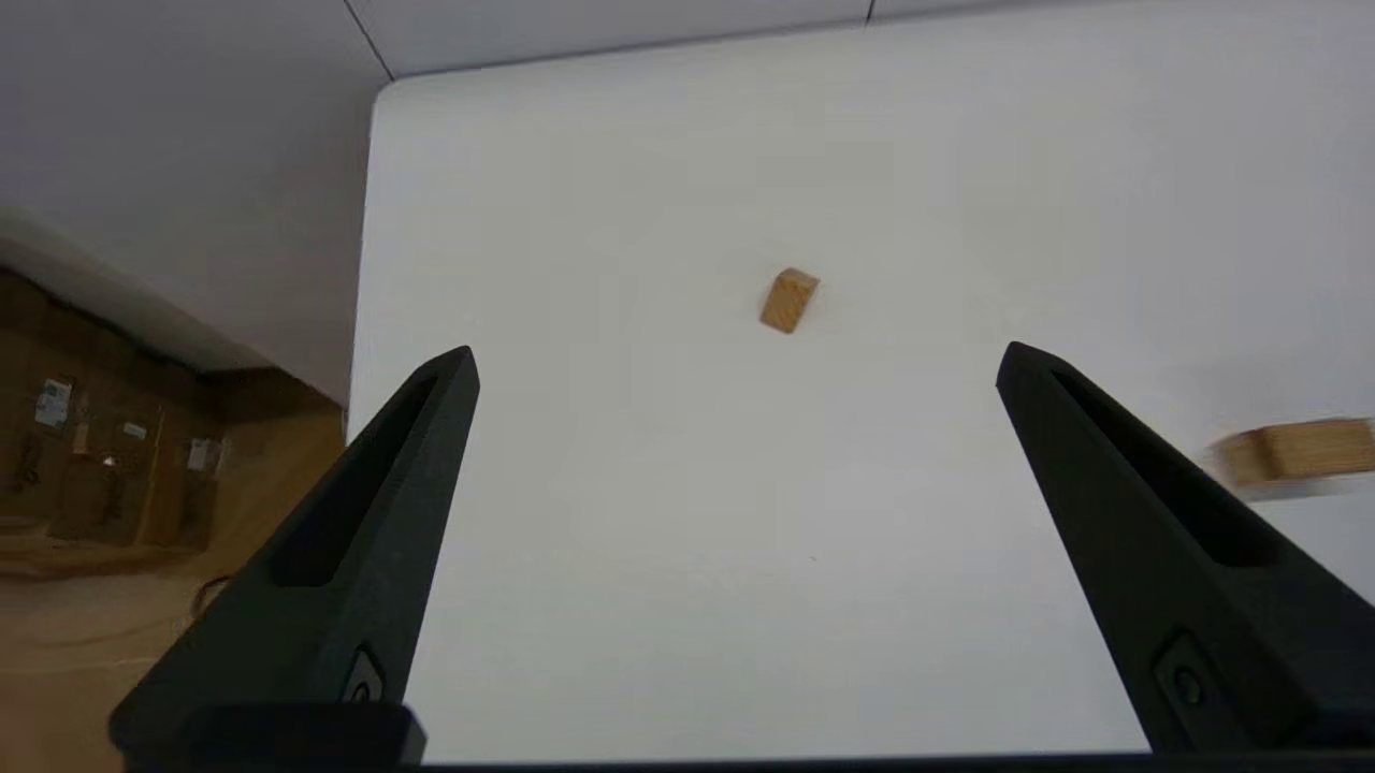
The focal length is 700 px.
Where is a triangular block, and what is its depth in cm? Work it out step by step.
Location: (789, 301)
Edge pixels: (773, 328), (801, 272)
Size in pixels = √((801 − 773)² + (328 − 272)²) = 63 px
Actual size ≈ 4.2 cm
Depth = focal length × actual size / size in pixels = 700 × 4.2 / 63 = 46.7 cm
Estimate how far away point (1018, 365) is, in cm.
11.5
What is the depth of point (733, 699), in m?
0.405
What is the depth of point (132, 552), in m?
1.076
